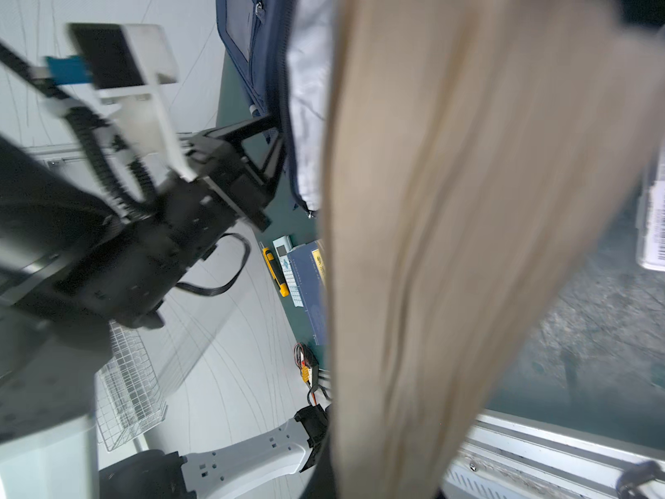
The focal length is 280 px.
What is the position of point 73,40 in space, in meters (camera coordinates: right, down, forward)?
(-0.145, -0.111, 0.177)

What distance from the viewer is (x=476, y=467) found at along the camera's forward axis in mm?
348

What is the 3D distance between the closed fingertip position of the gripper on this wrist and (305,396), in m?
0.888

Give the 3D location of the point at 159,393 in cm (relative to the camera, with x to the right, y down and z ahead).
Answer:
(-40.5, 32.0, 73.9)

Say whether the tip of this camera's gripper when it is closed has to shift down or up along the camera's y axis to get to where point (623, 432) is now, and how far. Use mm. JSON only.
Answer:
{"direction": "down", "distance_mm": 88}

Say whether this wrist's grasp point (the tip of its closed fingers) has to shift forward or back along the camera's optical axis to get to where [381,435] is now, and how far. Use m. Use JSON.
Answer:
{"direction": "back", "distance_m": 0.021}

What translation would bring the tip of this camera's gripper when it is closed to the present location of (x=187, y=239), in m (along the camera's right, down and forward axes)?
(-0.124, -0.056, 0.143)

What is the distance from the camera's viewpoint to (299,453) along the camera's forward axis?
0.489 meters

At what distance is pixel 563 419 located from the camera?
0.765 feet

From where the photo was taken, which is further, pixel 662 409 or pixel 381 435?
pixel 662 409

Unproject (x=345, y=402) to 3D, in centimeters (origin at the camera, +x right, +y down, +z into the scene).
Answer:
(0.4, 4.0, 7.9)

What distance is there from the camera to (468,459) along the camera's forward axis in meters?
0.356

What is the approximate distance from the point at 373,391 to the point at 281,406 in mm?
905

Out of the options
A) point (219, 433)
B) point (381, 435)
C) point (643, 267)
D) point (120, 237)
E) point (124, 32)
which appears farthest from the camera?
point (219, 433)

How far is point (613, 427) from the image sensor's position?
0.199m

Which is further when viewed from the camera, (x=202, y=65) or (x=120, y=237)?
(x=202, y=65)

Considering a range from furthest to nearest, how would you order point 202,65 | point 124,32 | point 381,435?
point 202,65
point 124,32
point 381,435

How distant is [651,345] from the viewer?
6.51 inches

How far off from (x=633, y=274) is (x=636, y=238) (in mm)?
24

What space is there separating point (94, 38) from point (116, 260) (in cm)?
12.8

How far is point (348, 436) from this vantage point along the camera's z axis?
74 mm

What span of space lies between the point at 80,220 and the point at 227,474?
0.383m

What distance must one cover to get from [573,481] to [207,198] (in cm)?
40.4

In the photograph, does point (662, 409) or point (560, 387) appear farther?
point (560, 387)

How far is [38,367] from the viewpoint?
0.705 feet

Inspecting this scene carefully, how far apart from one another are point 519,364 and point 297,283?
0.424m

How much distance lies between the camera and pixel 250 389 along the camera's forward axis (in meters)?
0.837
